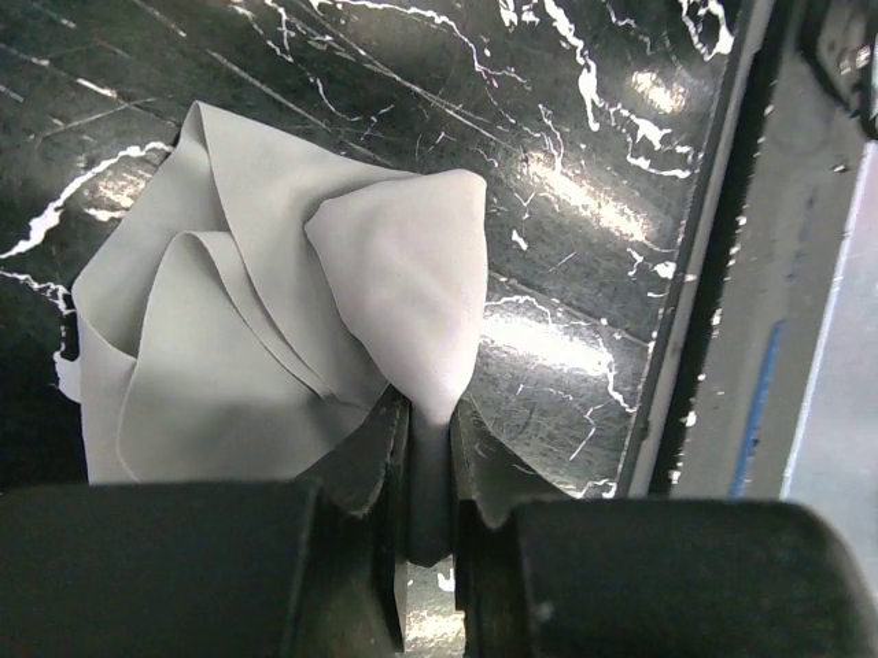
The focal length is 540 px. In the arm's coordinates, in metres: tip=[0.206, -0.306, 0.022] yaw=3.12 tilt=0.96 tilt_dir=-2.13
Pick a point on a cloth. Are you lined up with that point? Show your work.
Cloth: pixel (281, 277)
Where the gripper would land if it went straight down: (410, 395)
Gap right in the picture ≈ -0.041 m
Gap up in the picture ≈ 0.034 m
Picture right, in the arm's axes = (cos(yaw), sin(yaw)) = (cos(3.12), sin(3.12)) = (-1.000, 0.022)
Picture up, in the arm's axes = (-sin(yaw), cos(yaw)) = (-0.022, -1.000)
Move = gap right · picture right + gap up · picture up = -0.041 · (-1.000, 0.022) + 0.034 · (-0.022, -1.000) = (0.040, -0.035) m
Target = tip + move = (0.206, -0.306) + (0.040, -0.035) = (0.246, -0.341) m
Length of the move = √(0.040² + (-0.035)²) = 0.053 m
Lined up (within 0.02 m)? 0.053 ≥ 0.02, so no
